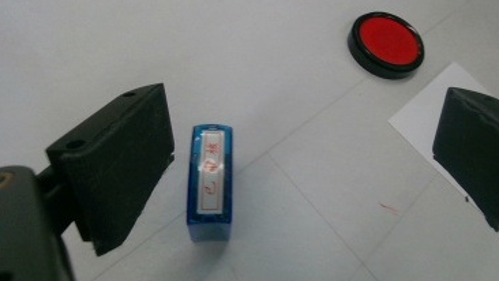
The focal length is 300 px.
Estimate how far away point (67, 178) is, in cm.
6.1
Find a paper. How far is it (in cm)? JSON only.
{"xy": [415, 120], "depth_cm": 23.9}
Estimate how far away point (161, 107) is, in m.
0.088
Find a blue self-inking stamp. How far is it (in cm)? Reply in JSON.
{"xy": [210, 186], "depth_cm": 12.7}
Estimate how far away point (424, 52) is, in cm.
26.1
